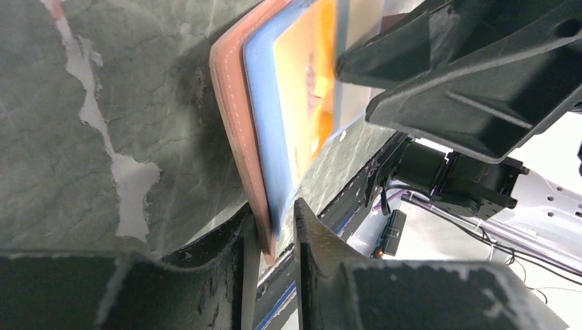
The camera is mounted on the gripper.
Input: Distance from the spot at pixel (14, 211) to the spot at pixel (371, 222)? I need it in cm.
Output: 51.4 centimetres
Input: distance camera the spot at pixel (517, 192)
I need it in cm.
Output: 34.7 centimetres
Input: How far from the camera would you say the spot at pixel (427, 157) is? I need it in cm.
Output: 40.9 centimetres
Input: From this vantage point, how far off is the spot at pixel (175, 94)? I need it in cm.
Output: 10.0 centimetres
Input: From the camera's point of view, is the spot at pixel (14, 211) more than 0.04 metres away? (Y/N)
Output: Y
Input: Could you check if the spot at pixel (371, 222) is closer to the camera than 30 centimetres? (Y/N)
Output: N
